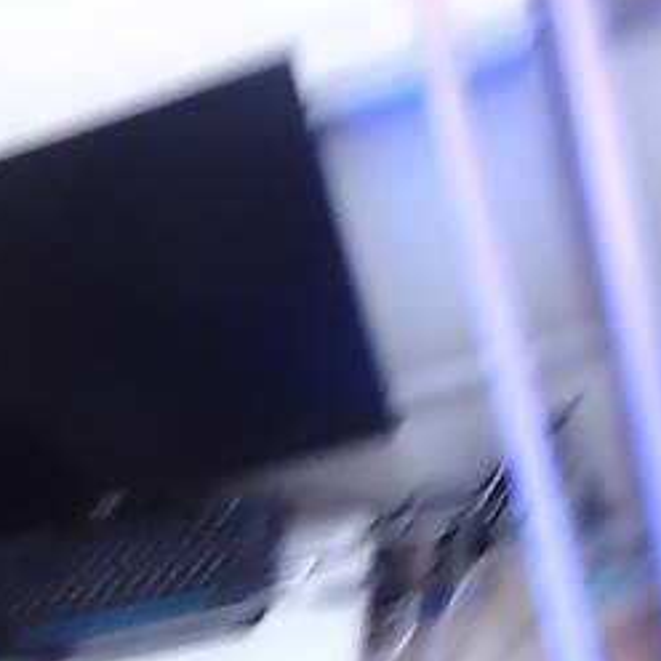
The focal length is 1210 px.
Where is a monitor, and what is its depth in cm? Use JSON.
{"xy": [102, 310], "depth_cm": 104.0}
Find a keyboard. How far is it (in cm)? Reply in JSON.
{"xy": [150, 577], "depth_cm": 103.2}
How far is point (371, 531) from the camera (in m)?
1.085
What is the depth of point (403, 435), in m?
1.158
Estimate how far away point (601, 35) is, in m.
0.572
